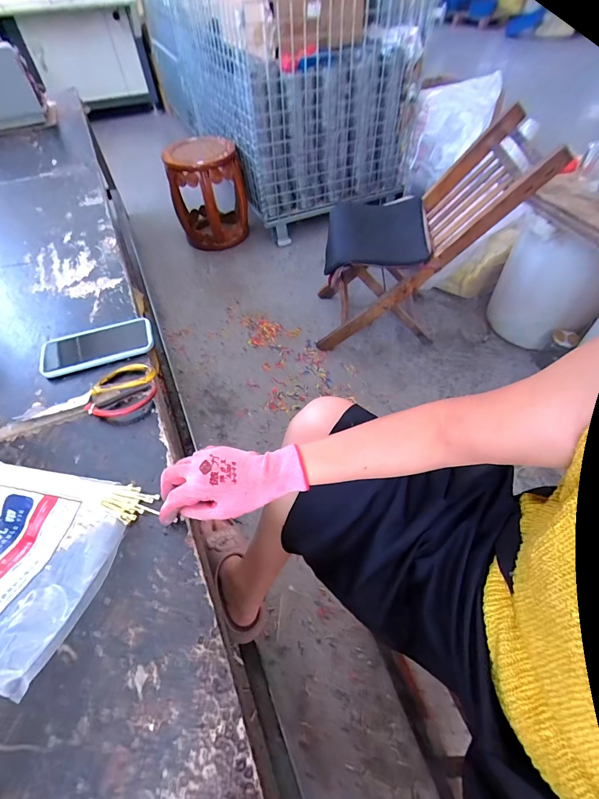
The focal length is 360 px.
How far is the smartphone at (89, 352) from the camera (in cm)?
58.0
